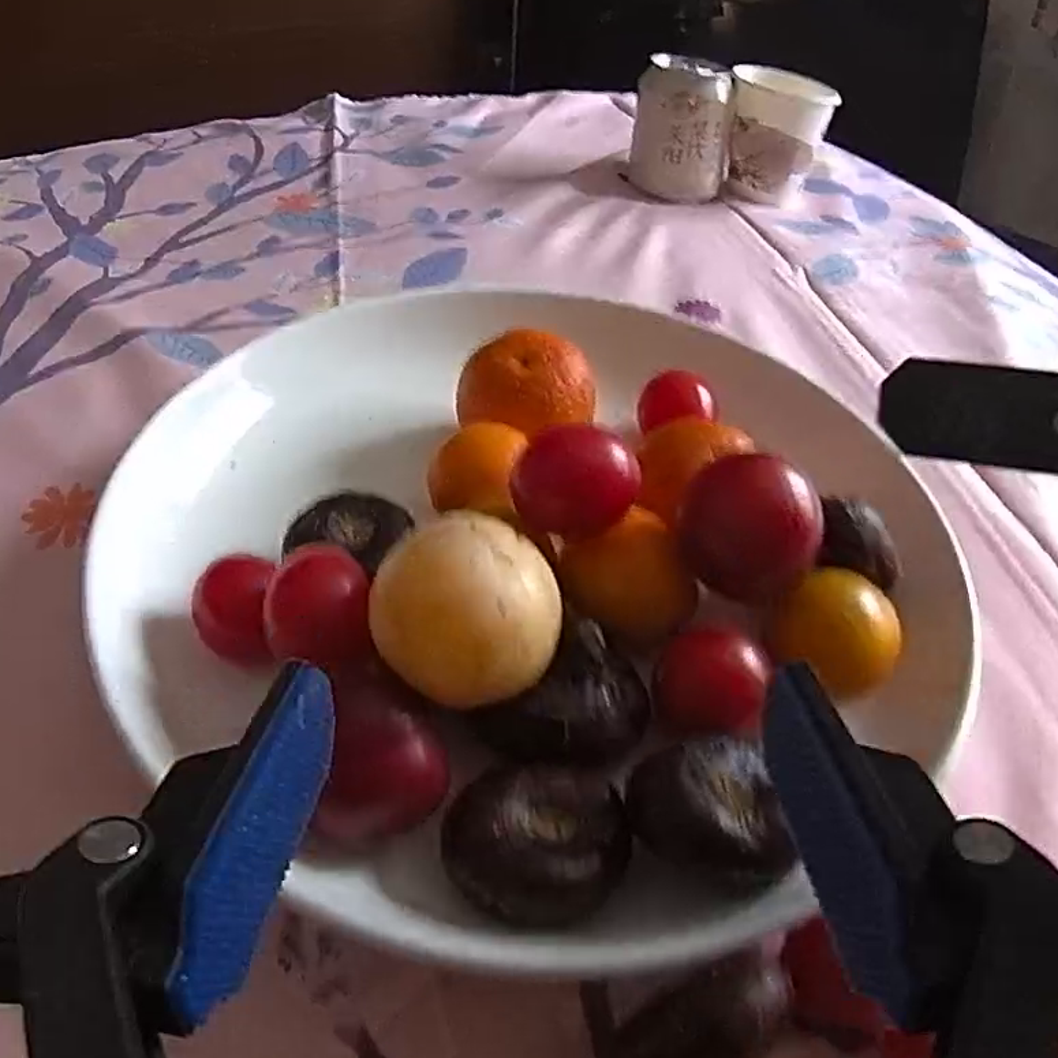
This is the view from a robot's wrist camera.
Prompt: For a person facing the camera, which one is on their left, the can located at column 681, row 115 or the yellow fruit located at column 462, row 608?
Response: The can.

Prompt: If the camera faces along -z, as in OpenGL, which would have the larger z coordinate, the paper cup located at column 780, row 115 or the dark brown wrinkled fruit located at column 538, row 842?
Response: The dark brown wrinkled fruit.

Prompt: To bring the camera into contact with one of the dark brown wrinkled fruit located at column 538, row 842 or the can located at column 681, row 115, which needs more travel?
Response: The can.

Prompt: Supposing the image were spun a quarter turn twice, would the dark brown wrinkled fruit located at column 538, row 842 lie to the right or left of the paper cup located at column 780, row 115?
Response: Right.

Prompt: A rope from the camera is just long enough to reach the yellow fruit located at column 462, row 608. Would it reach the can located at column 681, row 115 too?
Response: No.

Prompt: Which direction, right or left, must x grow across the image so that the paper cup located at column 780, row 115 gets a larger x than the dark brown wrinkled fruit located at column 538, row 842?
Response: Right.

